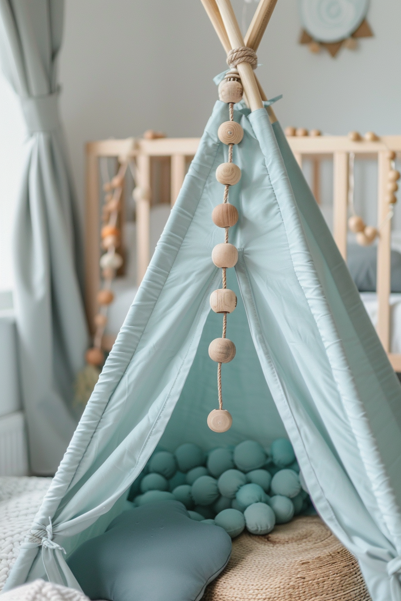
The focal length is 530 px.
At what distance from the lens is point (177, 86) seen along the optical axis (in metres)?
2.97

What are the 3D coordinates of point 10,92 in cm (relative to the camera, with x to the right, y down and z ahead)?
(-75, -83, 210)

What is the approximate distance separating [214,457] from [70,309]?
0.83 metres

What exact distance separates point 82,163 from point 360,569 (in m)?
2.05

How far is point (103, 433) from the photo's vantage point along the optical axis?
112 centimetres

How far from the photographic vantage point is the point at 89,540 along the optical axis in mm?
1215

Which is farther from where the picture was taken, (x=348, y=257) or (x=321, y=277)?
(x=348, y=257)

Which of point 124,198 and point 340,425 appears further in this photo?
point 124,198

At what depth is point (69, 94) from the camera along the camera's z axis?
242 centimetres

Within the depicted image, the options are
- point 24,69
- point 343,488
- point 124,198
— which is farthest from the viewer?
point 124,198

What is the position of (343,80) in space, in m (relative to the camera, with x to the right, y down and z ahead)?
(0.76, -1.16, 2.79)

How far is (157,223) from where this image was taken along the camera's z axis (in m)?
2.48

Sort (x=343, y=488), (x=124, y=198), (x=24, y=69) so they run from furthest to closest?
1. (x=124, y=198)
2. (x=24, y=69)
3. (x=343, y=488)

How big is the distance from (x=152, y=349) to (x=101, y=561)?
1.55ft

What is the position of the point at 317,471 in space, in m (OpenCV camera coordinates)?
(0.24, 0.35, 1.08)

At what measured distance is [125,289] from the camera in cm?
219

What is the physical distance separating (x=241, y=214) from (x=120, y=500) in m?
0.84

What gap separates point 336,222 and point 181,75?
1544 mm

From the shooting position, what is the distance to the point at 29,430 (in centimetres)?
201

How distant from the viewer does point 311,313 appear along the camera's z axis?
1.12m

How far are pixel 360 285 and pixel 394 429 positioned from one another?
34.3 inches

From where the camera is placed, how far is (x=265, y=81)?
9.41 ft

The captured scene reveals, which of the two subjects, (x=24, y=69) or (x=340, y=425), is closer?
(x=340, y=425)
